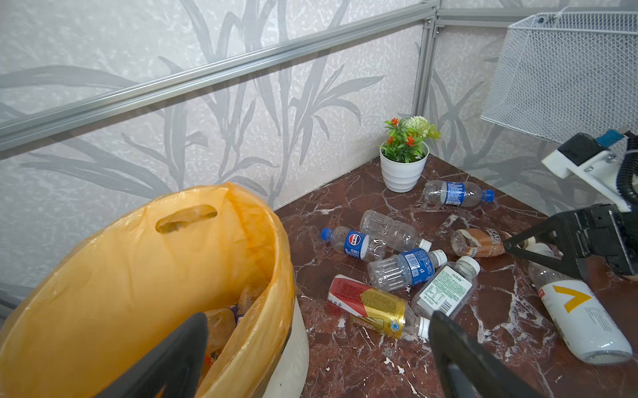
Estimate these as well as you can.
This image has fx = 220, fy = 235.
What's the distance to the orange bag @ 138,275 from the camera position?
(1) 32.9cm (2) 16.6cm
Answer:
(1) 32.9cm
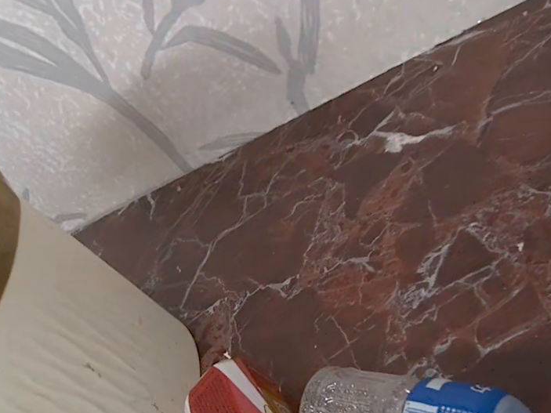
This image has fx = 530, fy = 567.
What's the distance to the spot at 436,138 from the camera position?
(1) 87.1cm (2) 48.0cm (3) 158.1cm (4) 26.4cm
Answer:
(2) 48.0cm
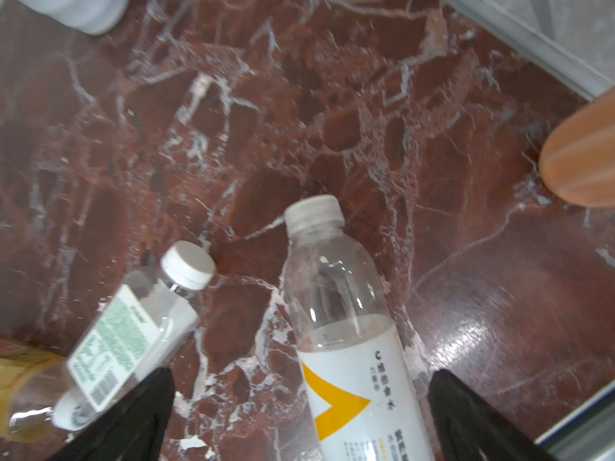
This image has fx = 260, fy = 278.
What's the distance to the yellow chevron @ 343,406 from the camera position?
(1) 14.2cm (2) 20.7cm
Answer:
(1) 14.2cm
